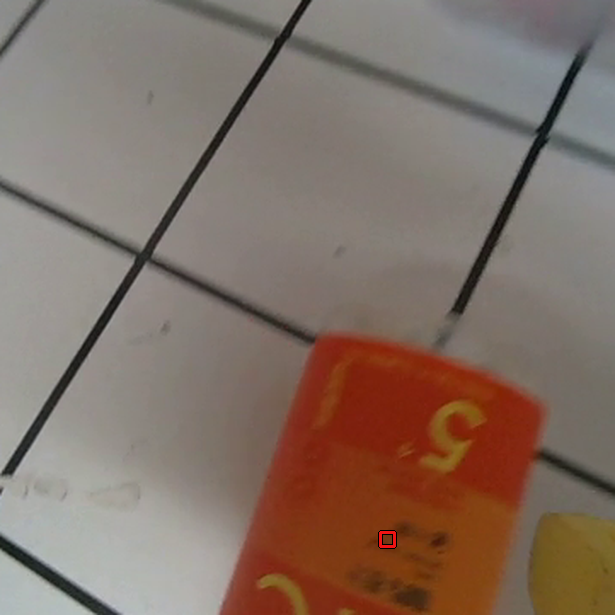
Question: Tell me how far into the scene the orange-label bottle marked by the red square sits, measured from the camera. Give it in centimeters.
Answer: 13.4 centimeters

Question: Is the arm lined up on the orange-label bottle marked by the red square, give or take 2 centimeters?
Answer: nope

